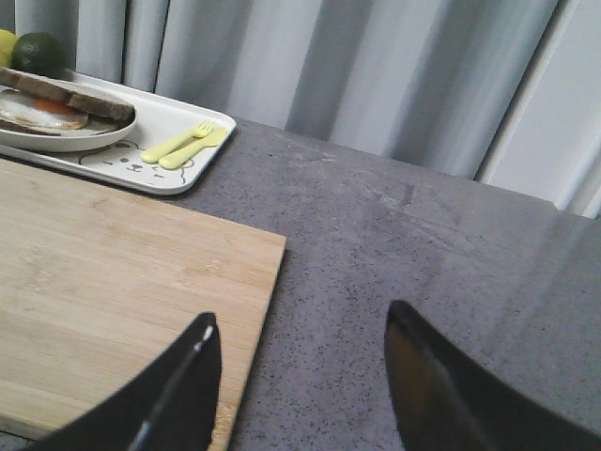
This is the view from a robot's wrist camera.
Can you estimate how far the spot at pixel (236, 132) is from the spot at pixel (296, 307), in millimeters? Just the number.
375
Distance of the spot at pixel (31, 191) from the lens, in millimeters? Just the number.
415
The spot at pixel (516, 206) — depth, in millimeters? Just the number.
697
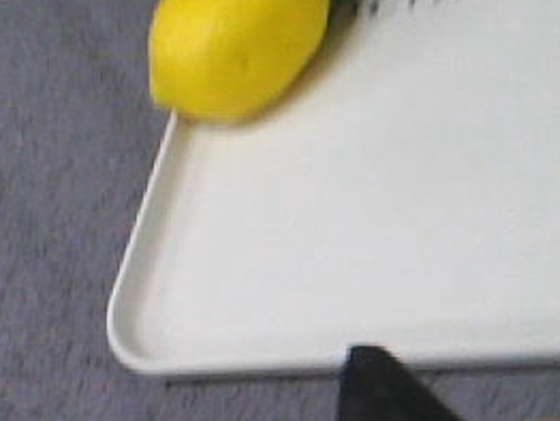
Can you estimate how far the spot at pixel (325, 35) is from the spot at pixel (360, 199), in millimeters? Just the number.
108
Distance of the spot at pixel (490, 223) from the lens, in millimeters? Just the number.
374
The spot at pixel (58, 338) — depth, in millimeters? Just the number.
426
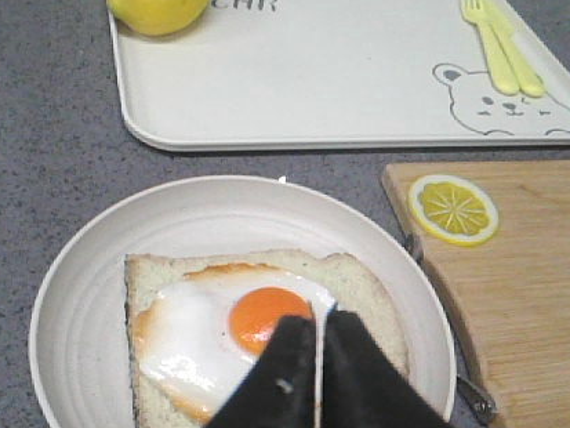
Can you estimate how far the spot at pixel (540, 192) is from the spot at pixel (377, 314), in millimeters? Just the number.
172
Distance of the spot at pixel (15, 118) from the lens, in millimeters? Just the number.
426
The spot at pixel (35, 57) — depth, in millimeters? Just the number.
471
